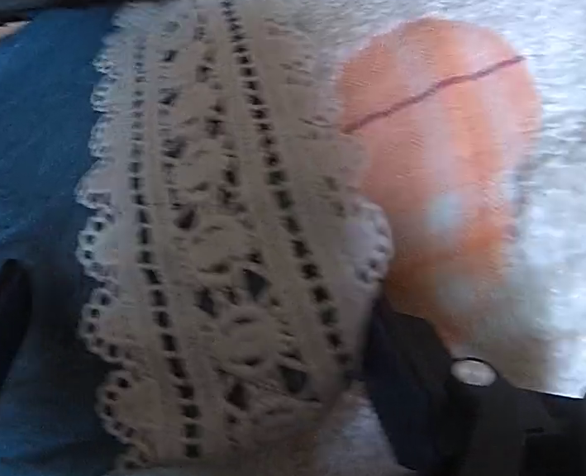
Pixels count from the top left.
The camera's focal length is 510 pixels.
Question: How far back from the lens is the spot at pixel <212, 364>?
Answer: The camera depth at the spot at pixel <212, 364> is 10.9 centimetres.

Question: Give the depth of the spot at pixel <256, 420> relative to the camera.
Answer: From the lens, the spot at pixel <256, 420> is about 10.4 centimetres away.

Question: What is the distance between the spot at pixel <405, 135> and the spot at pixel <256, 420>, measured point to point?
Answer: The 3D distance between the spot at pixel <405, 135> and the spot at pixel <256, 420> comes to 7.4 centimetres.

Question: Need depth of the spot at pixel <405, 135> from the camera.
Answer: The distance between the lens and the spot at pixel <405, 135> is 12.0 centimetres.

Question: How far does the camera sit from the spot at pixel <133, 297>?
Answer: Relative to the camera, the spot at pixel <133, 297> sits at a depth of 11.8 centimetres.

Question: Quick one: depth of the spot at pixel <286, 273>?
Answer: The camera is separated from the spot at pixel <286, 273> by 11.1 centimetres.

